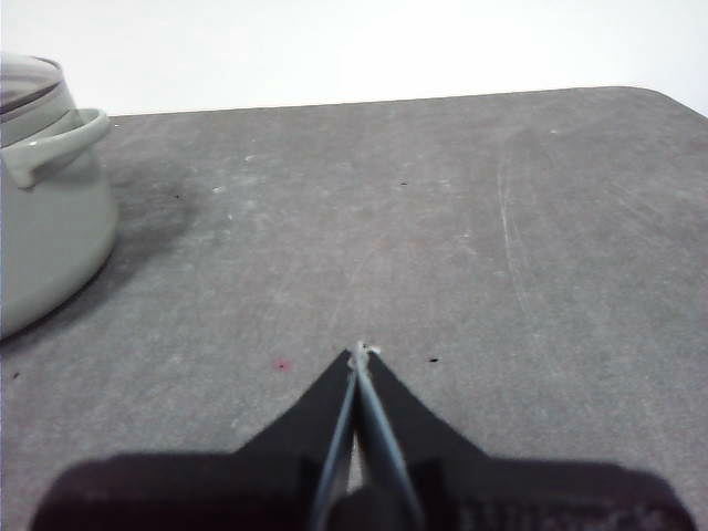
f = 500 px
Q1. how far is it the spot at column 639, row 340 to the spot at column 431, row 455
I need it in centimetres.
A1. 26.7 centimetres

Q2. Which has the larger distance to the camera, the spot at column 461, row 215 or the spot at column 469, row 86?
A2. the spot at column 469, row 86

Q3. Estimate the camera's range to the spot at column 143, row 347. I need it in centimetres.
A3. 31.5 centimetres

Q4. How far into the scene is the spot at column 413, row 510, counting from the camera, in centimetres?
A4. 7.1 centimetres

Q5. Give me the direct distance from the spot at column 461, row 215 to the spot at column 206, row 70. I need it in centimetres.
A5. 46.0 centimetres

Q6. Estimate the camera's range to the spot at column 206, row 70. I need it in centimetres.
A6. 69.6 centimetres

Q7. Need to know if the spot at column 639, row 340 is further from the camera than the spot at column 431, row 455.
A7. yes

